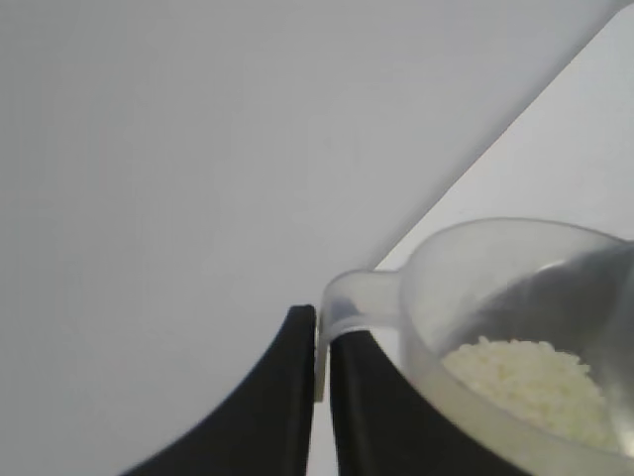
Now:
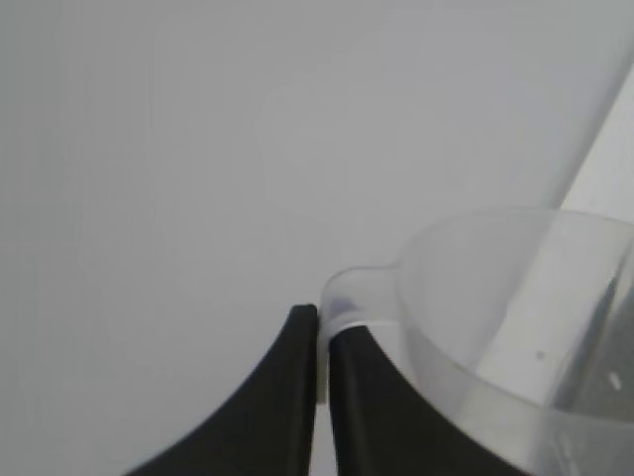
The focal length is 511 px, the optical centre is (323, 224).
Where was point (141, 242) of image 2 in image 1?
[21, 114]
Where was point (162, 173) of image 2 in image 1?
[67, 44]
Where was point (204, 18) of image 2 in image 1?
out of view
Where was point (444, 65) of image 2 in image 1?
[387, 38]
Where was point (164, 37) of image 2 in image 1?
out of view
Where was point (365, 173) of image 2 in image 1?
[285, 117]
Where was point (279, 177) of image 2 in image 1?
[199, 92]
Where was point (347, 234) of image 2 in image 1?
[251, 172]
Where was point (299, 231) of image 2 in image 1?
[205, 155]
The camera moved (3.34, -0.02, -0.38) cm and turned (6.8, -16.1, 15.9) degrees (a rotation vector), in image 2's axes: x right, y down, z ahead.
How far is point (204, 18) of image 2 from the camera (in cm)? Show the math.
In image 1: out of view, so can't triangulate
Depth by eye ≈ 37.6 cm
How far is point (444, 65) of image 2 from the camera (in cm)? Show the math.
In image 1: (387, 38)
Lens distortion: small
With the camera's turn undone = (387, 38) rotated by (-6.8, 16.1, -15.9) degrees = (486, 64)
Disparity in x = 486 - 444 = 42 px
Pixels from centre = 486 - 323 = 163 px
Depth = (focal length × move right - pixels from centre × move ahead) / disparity = (511 × 3.34 - 163 × (-0.38)) / 42 = (1706.74 - (-61.94)) / 42 = 1768.68 / 42 = 42.1 cm
